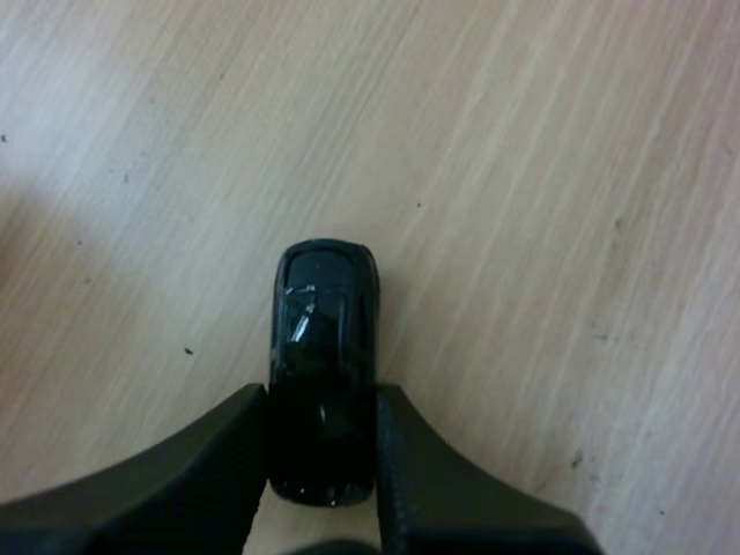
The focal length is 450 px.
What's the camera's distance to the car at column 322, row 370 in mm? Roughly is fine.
107
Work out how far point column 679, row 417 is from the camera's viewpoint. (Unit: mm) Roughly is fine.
117
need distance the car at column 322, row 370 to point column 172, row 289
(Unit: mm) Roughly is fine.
62
